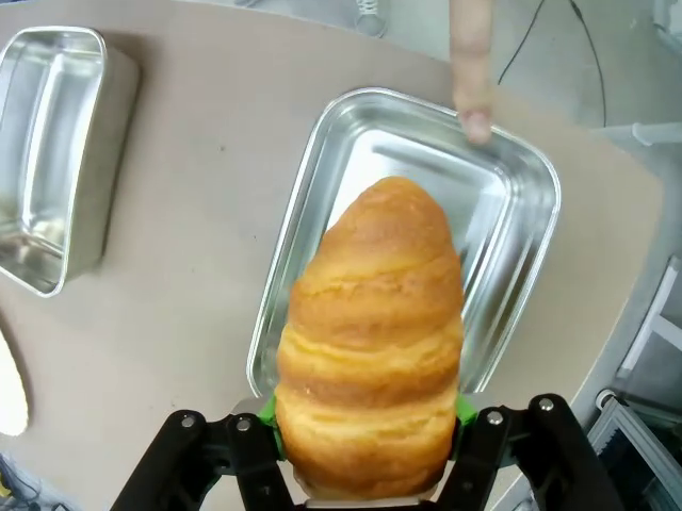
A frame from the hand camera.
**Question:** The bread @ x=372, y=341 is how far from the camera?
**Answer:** 0.091 m or so.

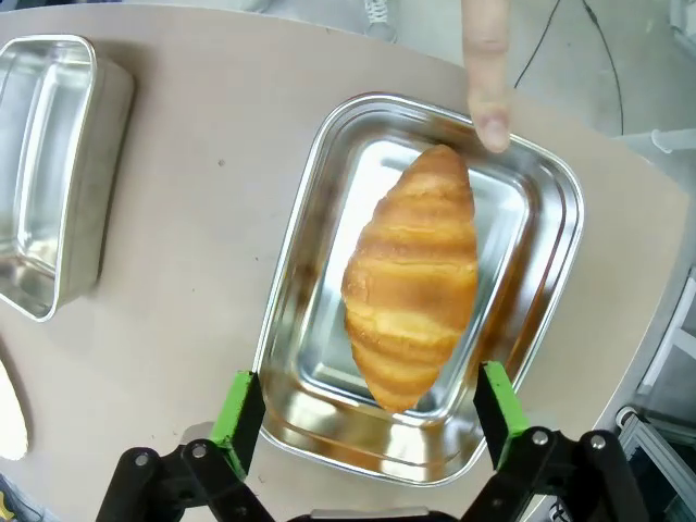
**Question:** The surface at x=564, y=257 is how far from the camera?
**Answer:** 0.163 m or so.

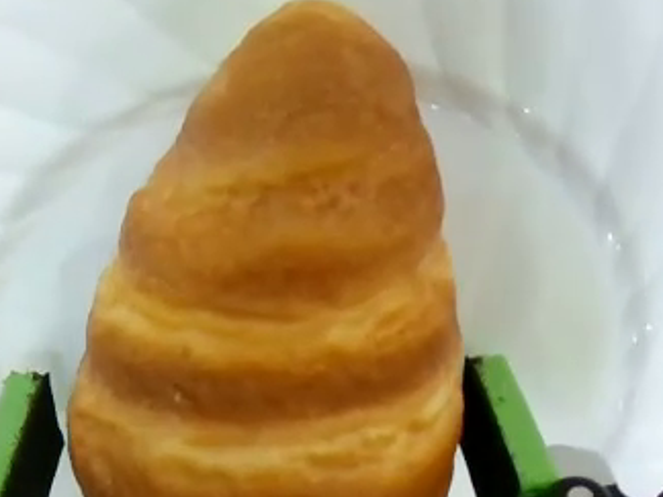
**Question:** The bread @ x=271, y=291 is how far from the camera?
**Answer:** 0.102 m or so.

